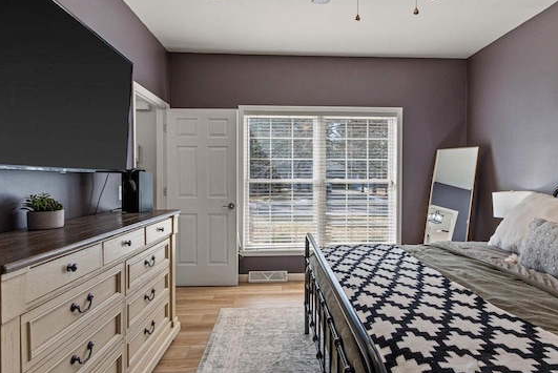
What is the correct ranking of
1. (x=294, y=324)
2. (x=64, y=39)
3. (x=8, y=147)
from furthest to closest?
(x=294, y=324)
(x=64, y=39)
(x=8, y=147)

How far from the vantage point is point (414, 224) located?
3.92 metres

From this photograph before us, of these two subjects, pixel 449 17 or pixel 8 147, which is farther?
pixel 449 17

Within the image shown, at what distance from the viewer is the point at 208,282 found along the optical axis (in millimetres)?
3769

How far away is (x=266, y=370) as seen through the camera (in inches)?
83.7

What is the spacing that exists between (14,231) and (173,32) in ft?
8.07

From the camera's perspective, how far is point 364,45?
11.5ft

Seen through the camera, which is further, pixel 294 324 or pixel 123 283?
pixel 294 324

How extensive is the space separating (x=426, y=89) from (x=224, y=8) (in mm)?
2548

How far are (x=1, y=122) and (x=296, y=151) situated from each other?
2905 millimetres

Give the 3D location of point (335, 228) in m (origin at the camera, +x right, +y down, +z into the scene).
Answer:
(0.71, 0.52, 3.98)

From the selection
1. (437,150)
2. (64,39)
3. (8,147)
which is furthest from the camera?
(437,150)

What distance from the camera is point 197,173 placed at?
12.3 feet

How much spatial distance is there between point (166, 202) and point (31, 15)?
2.50m

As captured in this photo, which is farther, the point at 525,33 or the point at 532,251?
the point at 525,33

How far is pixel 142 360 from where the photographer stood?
2021 millimetres

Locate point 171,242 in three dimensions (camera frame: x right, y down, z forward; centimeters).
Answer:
(-81, 42, 252)

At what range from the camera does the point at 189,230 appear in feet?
12.4

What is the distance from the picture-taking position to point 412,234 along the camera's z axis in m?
3.92

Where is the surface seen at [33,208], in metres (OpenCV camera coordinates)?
(-1.17, 0.10, 1.62)

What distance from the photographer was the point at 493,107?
3372mm

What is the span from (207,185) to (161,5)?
6.00ft

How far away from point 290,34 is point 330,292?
2.67 meters
